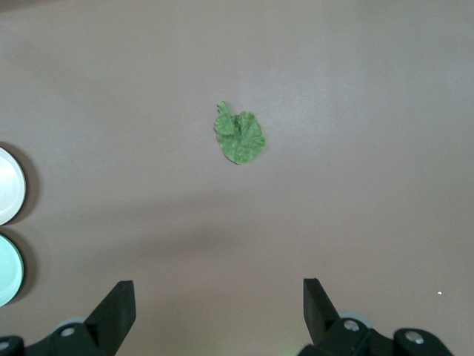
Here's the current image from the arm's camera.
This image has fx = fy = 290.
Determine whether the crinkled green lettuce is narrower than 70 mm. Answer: nope
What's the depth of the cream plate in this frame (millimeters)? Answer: 644 mm
